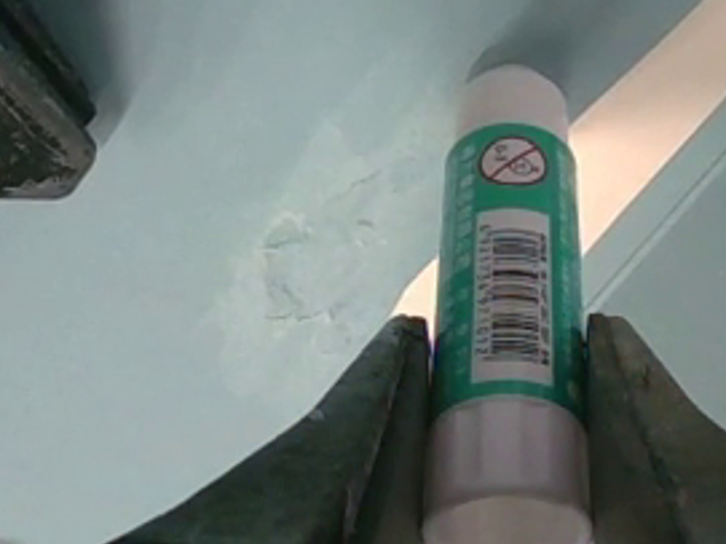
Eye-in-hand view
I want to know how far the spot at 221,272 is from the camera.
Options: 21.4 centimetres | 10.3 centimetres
21.4 centimetres
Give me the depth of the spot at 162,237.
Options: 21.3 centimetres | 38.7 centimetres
21.3 centimetres
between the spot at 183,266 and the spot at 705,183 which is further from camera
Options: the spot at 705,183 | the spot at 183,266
the spot at 183,266
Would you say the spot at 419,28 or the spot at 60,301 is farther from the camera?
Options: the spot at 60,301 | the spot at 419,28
the spot at 60,301
